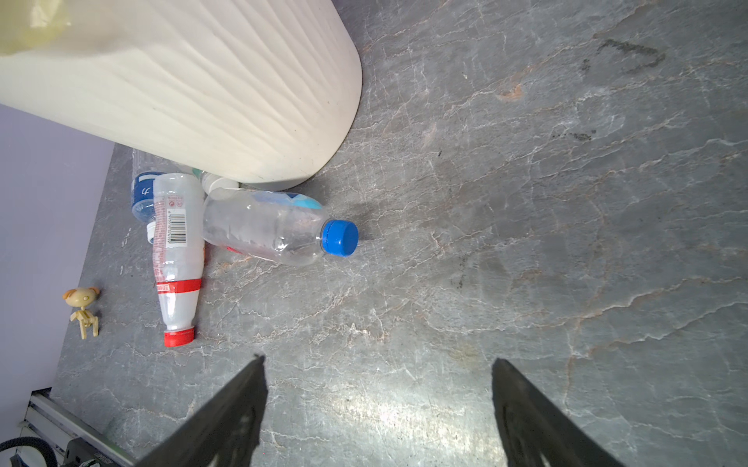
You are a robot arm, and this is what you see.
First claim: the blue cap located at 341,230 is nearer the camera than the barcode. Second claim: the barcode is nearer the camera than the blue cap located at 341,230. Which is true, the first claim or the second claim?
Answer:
The first claim
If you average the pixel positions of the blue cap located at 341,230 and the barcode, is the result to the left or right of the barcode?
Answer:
Right
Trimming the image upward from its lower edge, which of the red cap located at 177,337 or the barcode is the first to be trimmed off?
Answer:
The red cap
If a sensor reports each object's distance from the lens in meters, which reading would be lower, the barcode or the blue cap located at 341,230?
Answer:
The blue cap
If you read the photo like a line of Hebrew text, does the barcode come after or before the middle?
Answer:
After
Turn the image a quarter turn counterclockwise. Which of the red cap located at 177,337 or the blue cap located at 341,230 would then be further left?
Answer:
The blue cap
